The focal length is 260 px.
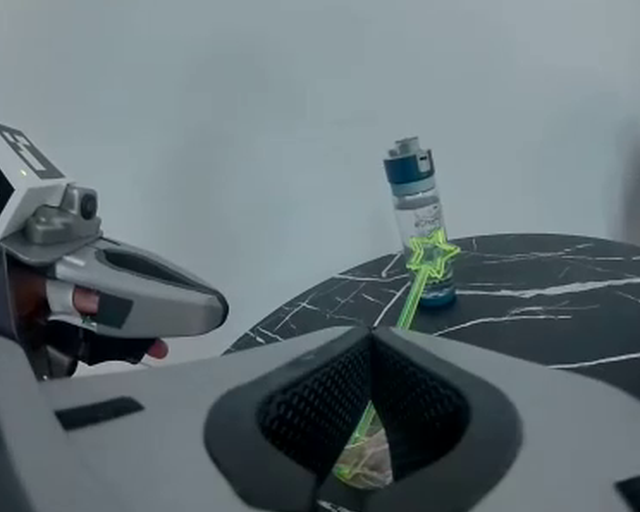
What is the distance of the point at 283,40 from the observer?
528 millimetres

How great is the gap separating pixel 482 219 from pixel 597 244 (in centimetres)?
36.1

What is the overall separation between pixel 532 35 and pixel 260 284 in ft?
3.678

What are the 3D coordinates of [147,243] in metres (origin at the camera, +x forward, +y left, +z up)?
(0.766, 0.533, 0.021)

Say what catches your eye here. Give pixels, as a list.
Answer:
- cup (365, 461)

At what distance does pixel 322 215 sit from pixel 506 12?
822 mm

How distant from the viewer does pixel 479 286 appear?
1.265 ft

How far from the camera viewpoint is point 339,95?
1.873 ft

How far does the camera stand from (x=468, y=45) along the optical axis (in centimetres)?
47.6

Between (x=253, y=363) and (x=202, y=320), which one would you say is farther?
(x=202, y=320)

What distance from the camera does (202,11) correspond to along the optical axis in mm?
509

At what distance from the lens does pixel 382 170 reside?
0.632 m

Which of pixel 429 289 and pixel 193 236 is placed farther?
pixel 193 236

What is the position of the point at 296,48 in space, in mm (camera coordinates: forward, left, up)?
(535, 82, 513)

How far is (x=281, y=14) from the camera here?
19.72 inches

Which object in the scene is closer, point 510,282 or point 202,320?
point 202,320

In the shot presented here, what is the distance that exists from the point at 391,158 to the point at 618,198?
1.066 metres

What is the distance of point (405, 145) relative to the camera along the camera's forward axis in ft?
1.004
